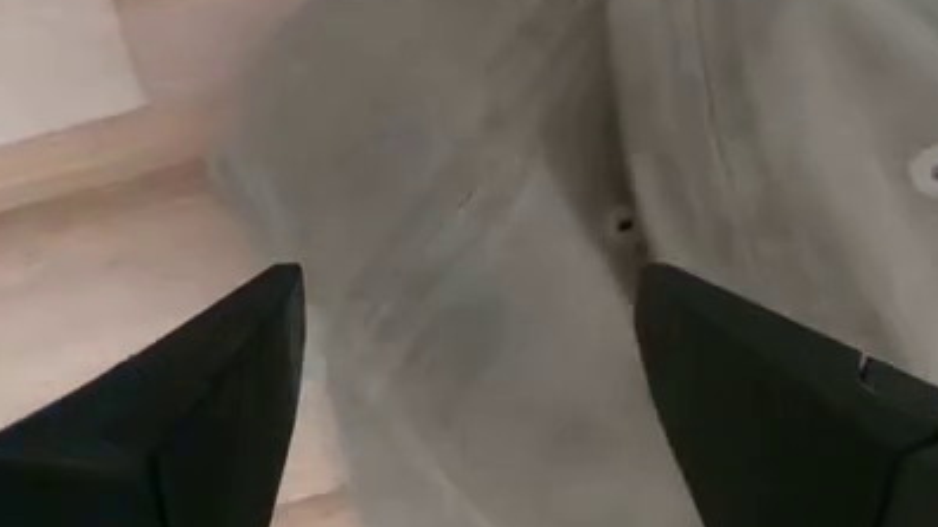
What would it take, sideways and vertically, for the arm to point at the tan hat in m? -> Right by 0.038 m; up by 0.004 m.
Determine if the end effector, advanced 0.01 m along its pointing direction, would still be short of the tan hat. (Y/N) -> Y.
